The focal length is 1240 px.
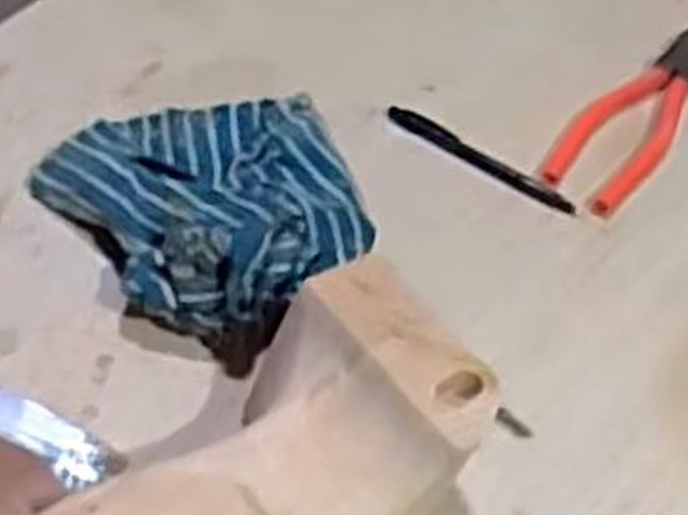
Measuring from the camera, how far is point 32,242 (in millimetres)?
720

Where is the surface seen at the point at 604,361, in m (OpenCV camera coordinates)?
(0.147, 0.059, 0.707)

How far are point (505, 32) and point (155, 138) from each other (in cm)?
25.8

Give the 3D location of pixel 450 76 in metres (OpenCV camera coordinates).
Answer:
(0.069, -0.118, 0.824)

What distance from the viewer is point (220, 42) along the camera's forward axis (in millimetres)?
828

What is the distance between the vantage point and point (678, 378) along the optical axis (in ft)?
2.337

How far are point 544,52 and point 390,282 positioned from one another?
30.3 cm

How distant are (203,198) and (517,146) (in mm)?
212

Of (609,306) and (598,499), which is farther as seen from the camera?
(609,306)

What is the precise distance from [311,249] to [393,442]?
6.13 inches

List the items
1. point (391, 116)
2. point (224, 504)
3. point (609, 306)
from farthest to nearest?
point (391, 116) > point (609, 306) > point (224, 504)

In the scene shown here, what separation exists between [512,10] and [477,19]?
1.02 inches

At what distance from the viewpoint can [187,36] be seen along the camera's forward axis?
82.9cm

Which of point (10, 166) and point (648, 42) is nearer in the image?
point (10, 166)

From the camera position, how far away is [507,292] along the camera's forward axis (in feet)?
2.397

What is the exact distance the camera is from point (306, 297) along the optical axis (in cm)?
59.0

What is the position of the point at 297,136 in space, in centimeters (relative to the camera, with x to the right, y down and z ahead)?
(-2.8, -7.3, 75.1)

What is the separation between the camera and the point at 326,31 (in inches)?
33.19

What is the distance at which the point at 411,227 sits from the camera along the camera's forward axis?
75.3 cm

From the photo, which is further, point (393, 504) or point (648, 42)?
point (648, 42)

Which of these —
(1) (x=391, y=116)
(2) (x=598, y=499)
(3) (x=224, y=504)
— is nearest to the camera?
(3) (x=224, y=504)

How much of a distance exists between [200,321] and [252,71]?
0.207 meters

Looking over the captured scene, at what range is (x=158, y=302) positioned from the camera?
671 millimetres
